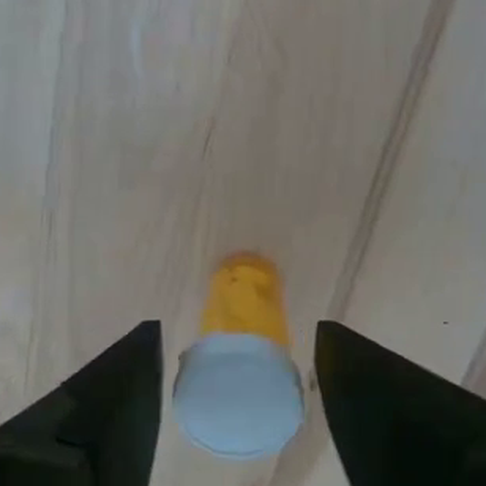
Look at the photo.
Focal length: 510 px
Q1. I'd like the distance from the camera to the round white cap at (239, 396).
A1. About 10.5 cm.

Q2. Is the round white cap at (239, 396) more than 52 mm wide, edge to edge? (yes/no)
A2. No.

